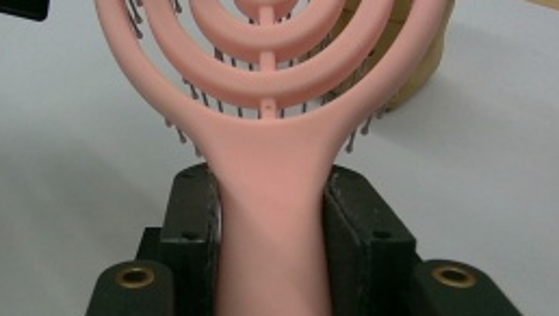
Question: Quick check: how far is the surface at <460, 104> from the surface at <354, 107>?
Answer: 206 millimetres

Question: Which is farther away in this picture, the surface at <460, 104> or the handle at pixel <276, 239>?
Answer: the surface at <460, 104>

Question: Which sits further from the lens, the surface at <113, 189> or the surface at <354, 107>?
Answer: the surface at <113, 189>

